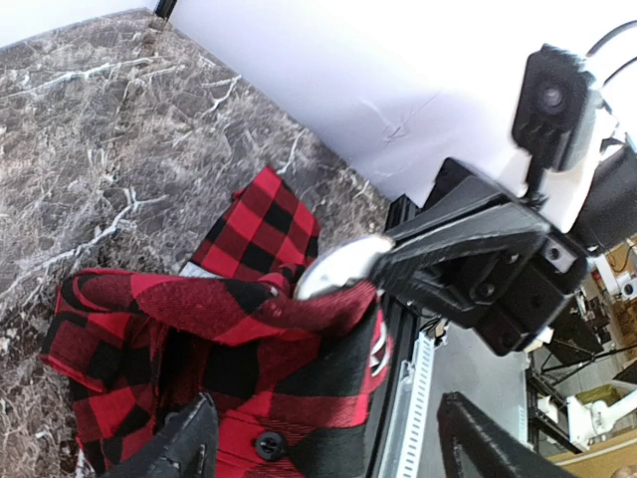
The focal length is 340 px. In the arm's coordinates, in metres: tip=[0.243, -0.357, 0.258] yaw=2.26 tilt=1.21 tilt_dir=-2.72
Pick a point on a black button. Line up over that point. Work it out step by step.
Black button: pixel (270, 444)
Spot straight below the gripper: (267, 431)
Error right in the image ≈ 0.004 m
Error up in the image ≈ -0.005 m
Image right, in the arm's axes = (cos(yaw), sin(yaw)) = (cos(2.26), sin(2.26)) = (-0.636, 0.772)
Image up, in the arm's axes = (-sin(yaw), cos(yaw)) = (-0.772, -0.636)
Move = error right × image right + error up × image up = 0.004 × (-0.636, 0.772) + (-0.005) × (-0.772, -0.636) = (0.001, 0.006) m
Target = tip + move = (0.243, -0.357) + (0.001, 0.006) = (0.244, -0.351) m
Distance to move = √(0.001² + 0.006²) = 0.006 m
Lined up to begin with (within 0.02 m)? 0.006 < 0.02, so yes
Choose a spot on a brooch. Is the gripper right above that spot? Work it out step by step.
Brooch: pixel (337, 270)
Spot straight below the gripper: (267, 431)
Error right in the image ≈ -0.002 m
Error up in the image ≈ 0.046 m
Image right, in the arm's axes = (cos(yaw), sin(yaw)) = (cos(2.26), sin(2.26)) = (-0.636, 0.772)
Image up, in the arm's axes = (-sin(yaw), cos(yaw)) = (-0.772, -0.636)
Move = error right × image right + error up × image up = -0.002 × (-0.636, 0.772) + 0.046 × (-0.772, -0.636) = (-0.034, -0.031) m
Target = tip + move = (0.243, -0.357) + (-0.034, -0.031) = (0.209, -0.388) m
Distance to move = √((-0.034)² + (-0.031)²) = 0.046 m
Lined up (within 0.02 m)? 0.046 ≥ 0.02, so no
